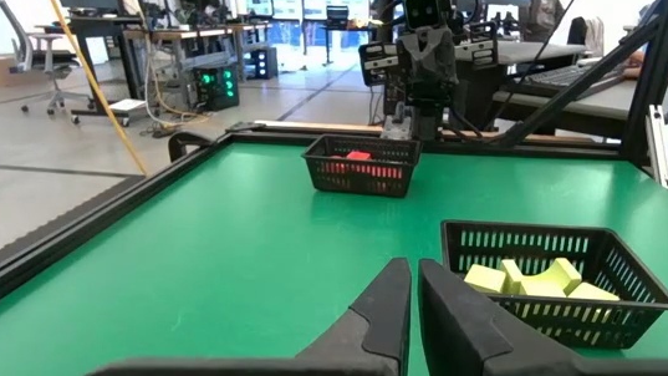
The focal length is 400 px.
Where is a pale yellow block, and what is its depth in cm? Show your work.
Location: (483, 277)
Edge pixels: (467, 274), (503, 284)
Size in pixels = sqrt((503 - 467)^2 + (284 - 274)^2) = 37 px
Real size ≈ 3.1 cm
Distance = focal length * real size / size in pixels = 400 * 3.1 / 37 = 33.5 cm
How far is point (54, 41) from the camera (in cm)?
373.1
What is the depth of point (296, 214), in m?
0.497
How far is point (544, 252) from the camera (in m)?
0.362
